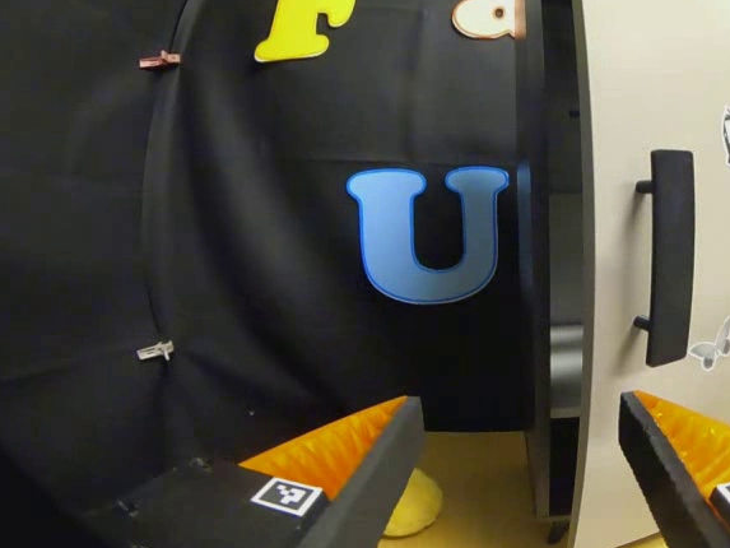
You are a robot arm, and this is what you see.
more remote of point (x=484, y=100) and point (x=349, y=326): Point (x=349, y=326)
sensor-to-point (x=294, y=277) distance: 85.3 centimeters
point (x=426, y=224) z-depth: 77.0 centimeters
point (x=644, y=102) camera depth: 20.6 centimeters
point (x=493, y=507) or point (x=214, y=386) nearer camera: Point (x=493, y=507)
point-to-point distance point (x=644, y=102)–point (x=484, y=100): 55.9 centimeters
